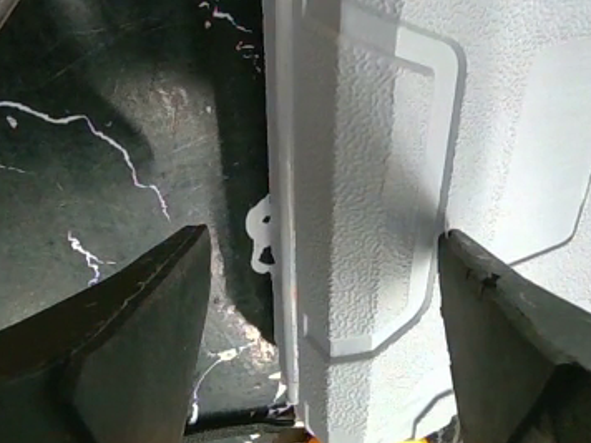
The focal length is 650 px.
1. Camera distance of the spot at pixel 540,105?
That's 13.7 cm.
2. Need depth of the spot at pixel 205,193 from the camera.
Roughly 17.3 cm from the viewpoint.
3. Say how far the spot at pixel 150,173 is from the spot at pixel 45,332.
approx 7.9 cm
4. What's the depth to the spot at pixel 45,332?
8.8 cm.
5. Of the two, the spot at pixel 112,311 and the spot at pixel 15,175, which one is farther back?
The spot at pixel 15,175 is more distant.
